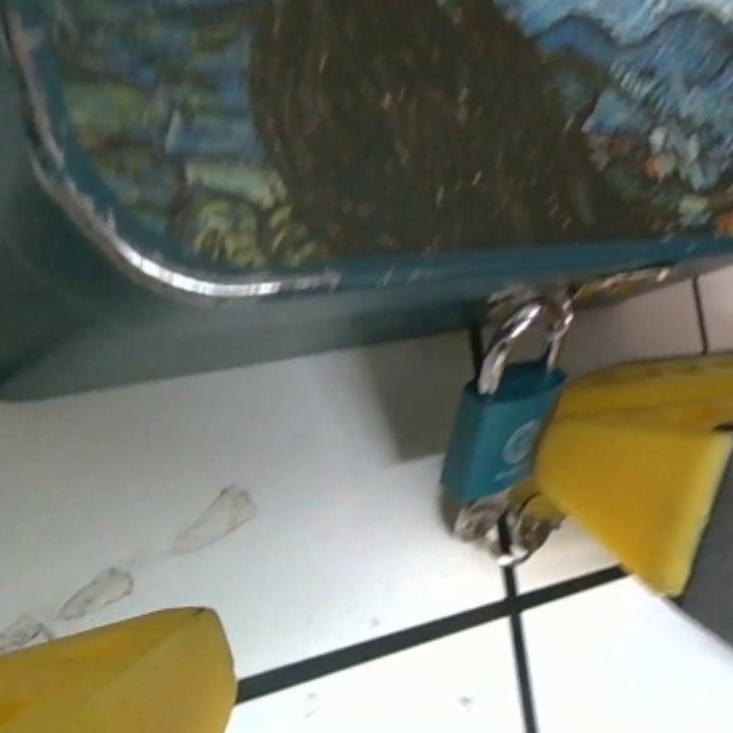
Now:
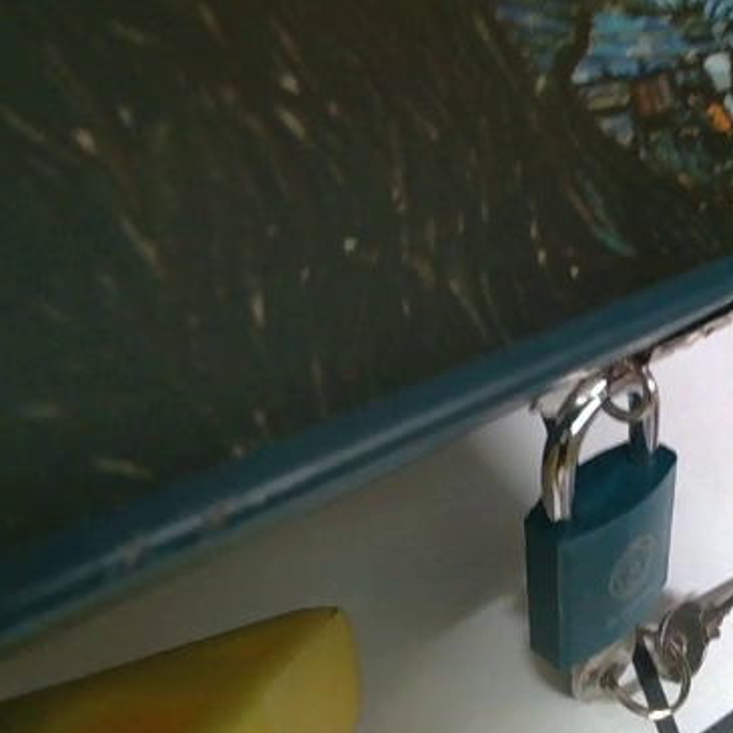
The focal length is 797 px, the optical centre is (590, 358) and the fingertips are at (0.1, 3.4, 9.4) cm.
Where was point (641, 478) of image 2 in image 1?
[544, 384]
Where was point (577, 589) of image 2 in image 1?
[486, 440]
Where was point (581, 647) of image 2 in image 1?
[476, 486]
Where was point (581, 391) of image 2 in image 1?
[526, 311]
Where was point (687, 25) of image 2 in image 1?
[646, 111]
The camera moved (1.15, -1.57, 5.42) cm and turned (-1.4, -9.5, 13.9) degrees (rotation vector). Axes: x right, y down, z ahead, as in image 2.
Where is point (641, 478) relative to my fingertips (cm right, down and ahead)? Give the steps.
In image 1: (544, 384)
Lens distortion: small
Without the rotation = (544, 384) rotated by (1.4, 9.5, -13.9) degrees = (681, 359)
Shift in y = 359 − 478 = -119 px
Pixels from centre = 359 − 358 = 1 px
Depth = (focal length × move down − pixels from centre × move ahead) / shift = (797 × (-1.57) − 1 × 5.42) / (-119) = (-1251.29 − 5.42) / (-119) = -1256.71 / (-119) = 10.6 cm
Right of the camera = (x − centre x) × depth / focal length = (641 − 590) × 10.6 / 797 = 0.7 cm
Down from the camera = (y − centre y) × depth / focal length = (478 − 358) × 10.6 / 797 = 1.6 cm
Offset = (right, down, depth) − fingertips = (0.7, 1.6, 10.6) − (0.1, 3.4, 9.4) = (0.6, -1.8, 1.2) cm
Would closing now pinch that exact spot? no
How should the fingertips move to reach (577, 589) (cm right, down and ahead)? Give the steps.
In image 1: (486, 440)
Lens distortion: small
Without the rotation = (486, 440) rotated by (1.4, 9.5, -13.9) degrees = (638, 427)
Shift in y = 427 − 589 = -162 px
Pixels from centre = 427 − 358 = 69 px
Depth = (focal length × move down − pixels from centre × move ahead) / shift = (797 × (-1.57) − 69 × 5.42) / (-162) = (-1251.29 − 373.98) / (-162) = -1625.27 / (-162) = 10.0 cm
Right of the camera = (x − centre x) × depth / focal length = (577 − 590) × 10.0 / 797 = -0.2 cm
Down from the camera = (y − centre y) × depth / focal length = (589 − 358) × 10.0 / 797 = 2.9 cm
Offset = (right, down, depth) − fingertips = (-0.2, 2.9, 10.0) − (0.1, 3.4, 9.4) = (-0.3, -0.5, 0.6) cm
Would closing now pinch that exact spot? maybe
